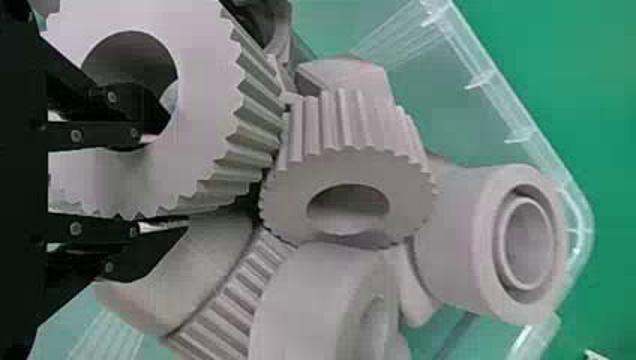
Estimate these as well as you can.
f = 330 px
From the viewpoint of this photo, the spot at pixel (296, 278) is one hundred sixty-nine millimetres away.
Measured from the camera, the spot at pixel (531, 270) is two hundred eight millimetres away.
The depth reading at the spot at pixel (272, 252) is two hundred millimetres.
